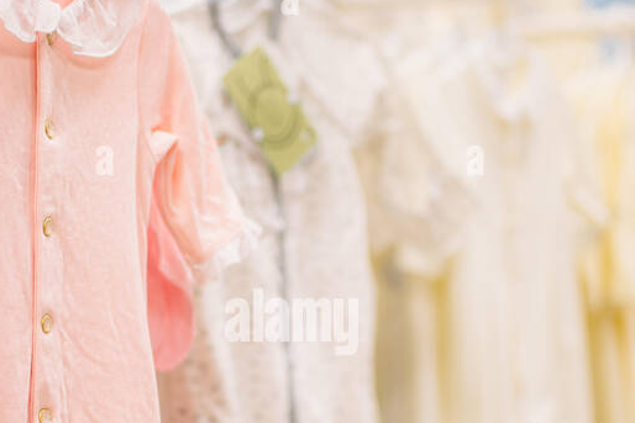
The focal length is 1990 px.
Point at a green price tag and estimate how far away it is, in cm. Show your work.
Position in the image: (269, 110)
Edges: (242, 56), (297, 163)
Size in pixels = √((297 - 242)² + (163 - 56)²) = 120 px
Real size ≈ 8.6 cm
Depth = focal length · real size / size in pixels = 1990 · 8.6 / 120 = 142.6 cm
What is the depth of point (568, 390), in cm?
177.4
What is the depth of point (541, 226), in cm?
172.5
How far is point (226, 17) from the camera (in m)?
1.399
